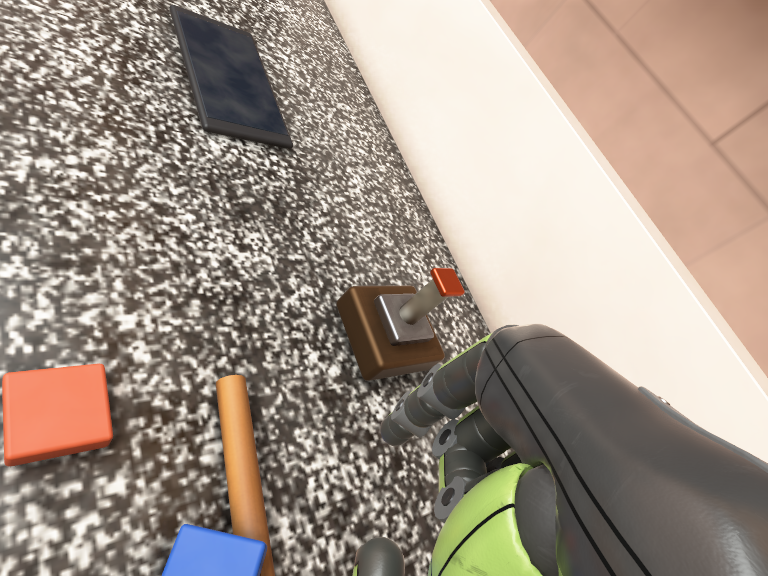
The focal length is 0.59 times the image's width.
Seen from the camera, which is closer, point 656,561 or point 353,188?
point 656,561

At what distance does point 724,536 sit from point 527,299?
510 millimetres

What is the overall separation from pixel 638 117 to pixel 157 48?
814mm

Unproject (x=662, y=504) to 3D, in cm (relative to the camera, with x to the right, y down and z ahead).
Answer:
(4.1, 3.2, 6.8)

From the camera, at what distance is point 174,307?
37.1cm

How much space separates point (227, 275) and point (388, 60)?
19.78 inches

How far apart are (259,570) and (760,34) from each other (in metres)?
0.99

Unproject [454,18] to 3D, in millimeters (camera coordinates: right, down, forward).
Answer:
(97, -372, 636)

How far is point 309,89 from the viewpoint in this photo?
673 mm

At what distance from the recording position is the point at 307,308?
1.470ft

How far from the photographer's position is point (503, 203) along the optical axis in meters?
0.58

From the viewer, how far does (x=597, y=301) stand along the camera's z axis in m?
0.49

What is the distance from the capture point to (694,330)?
0.42 m

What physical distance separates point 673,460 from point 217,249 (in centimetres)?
41.0

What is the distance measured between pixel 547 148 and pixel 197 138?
0.39 metres

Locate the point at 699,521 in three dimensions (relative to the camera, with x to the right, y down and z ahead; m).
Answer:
(0.044, 0.032, 0.064)

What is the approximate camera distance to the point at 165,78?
1.679 feet

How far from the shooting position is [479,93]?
605 mm

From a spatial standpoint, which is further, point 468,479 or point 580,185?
point 580,185

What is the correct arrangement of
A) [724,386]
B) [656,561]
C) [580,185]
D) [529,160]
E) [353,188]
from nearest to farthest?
[656,561]
[724,386]
[580,185]
[529,160]
[353,188]

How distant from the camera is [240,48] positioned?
609 millimetres

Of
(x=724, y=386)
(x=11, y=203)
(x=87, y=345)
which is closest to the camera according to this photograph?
(x=87, y=345)

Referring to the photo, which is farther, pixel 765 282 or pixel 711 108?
pixel 711 108
